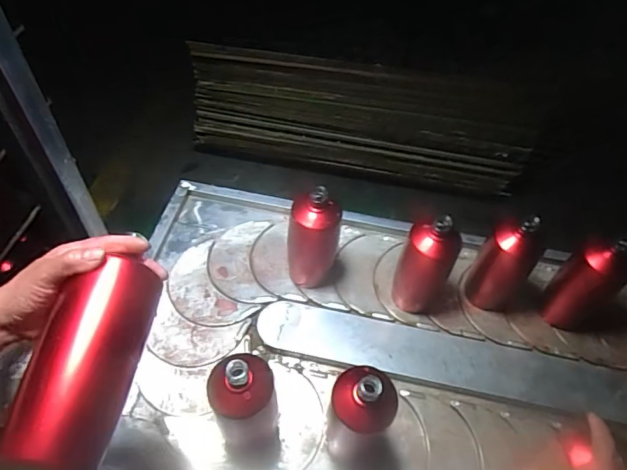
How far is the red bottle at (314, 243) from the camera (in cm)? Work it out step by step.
Opposite edges: (319, 185), (308, 288)
Real span ≈ 17.2 cm
Span in the image = √((319 − 308)² + (288 − 185)²) = 104 px
Focal length ≈ 480 px
Depth = focal length × real span ÷ span in the image = 480 × 17.2 ÷ 104 = 79.4 cm
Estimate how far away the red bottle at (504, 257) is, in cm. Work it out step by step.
Opposite edges: (536, 215), (476, 307)
Real span ≈ 18.3 cm
Span in the image = √((536 − 476)² + (307 − 215)²) = 110 px
Depth = focal length × real span ÷ span in the image = 480 × 18.3 ÷ 110 = 79.9 cm
